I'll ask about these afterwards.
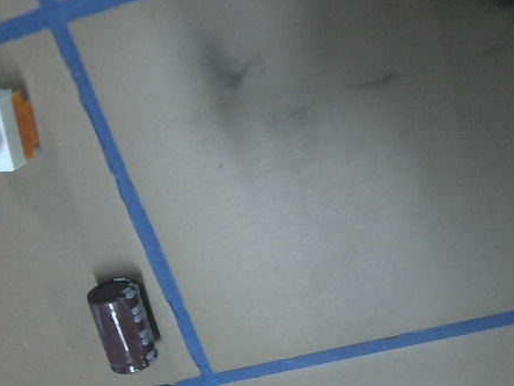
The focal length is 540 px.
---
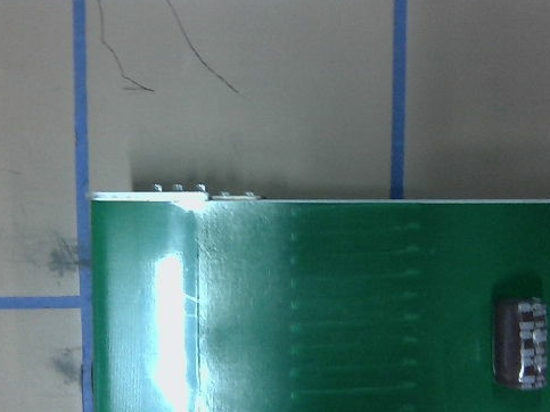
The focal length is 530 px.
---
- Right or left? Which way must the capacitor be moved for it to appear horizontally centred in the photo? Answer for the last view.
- Left.
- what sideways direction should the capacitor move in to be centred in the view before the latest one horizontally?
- Right.
